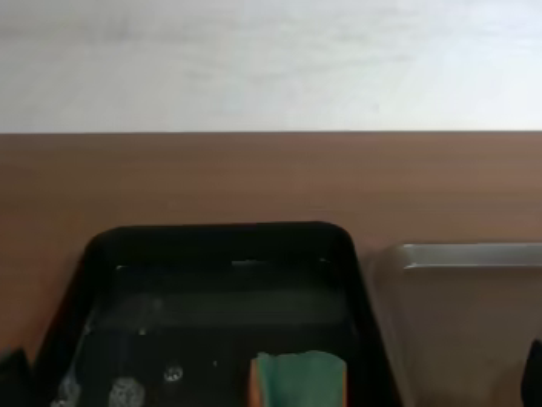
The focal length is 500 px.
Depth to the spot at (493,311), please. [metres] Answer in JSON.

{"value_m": 0.347}

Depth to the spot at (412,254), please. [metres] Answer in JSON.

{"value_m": 0.393}

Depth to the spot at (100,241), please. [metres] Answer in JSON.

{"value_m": 0.370}

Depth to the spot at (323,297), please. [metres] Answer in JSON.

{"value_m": 0.358}

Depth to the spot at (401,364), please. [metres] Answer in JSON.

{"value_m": 0.308}

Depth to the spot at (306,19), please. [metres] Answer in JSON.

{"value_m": 0.560}

